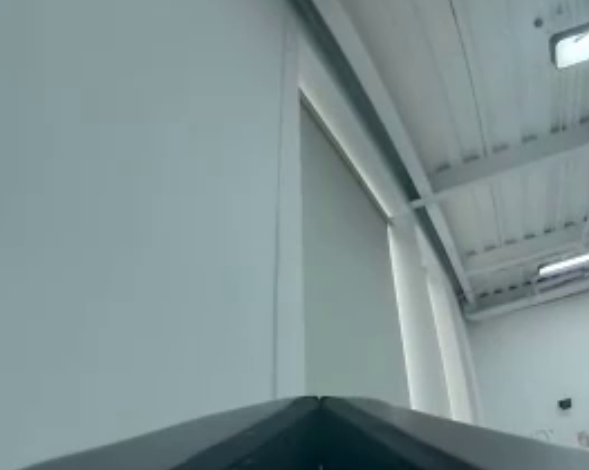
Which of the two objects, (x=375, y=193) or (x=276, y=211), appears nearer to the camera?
(x=276, y=211)

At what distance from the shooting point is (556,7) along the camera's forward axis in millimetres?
1304

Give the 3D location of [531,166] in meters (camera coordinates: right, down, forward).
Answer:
(1.778, -0.517, 2.156)

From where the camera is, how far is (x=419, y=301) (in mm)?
2164

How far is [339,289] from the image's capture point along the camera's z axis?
1.330 m

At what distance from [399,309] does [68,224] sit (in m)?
2.093

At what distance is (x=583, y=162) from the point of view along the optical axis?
2351 mm

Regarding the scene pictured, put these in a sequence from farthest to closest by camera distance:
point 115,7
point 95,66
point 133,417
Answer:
1. point 115,7
2. point 95,66
3. point 133,417

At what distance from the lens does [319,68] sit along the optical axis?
1426mm

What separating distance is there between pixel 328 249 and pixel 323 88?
0.778 metres

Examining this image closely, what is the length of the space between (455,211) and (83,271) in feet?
10.544

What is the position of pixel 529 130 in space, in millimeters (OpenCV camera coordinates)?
(1742, -784, 2108)

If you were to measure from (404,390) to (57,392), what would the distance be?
72.09 inches

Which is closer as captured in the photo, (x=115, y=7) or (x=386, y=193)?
(x=115, y=7)

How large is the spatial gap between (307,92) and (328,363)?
1.200 metres

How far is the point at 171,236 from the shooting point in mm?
437

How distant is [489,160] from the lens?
2317 mm

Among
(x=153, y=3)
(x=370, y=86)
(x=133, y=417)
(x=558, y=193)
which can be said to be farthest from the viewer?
(x=558, y=193)

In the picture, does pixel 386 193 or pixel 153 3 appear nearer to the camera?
pixel 153 3

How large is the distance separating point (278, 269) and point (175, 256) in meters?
0.238

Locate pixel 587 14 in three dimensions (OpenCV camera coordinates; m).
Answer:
(1.637, -1.269, 1.289)

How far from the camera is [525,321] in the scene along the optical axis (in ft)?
13.879

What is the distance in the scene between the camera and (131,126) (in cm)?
42.4
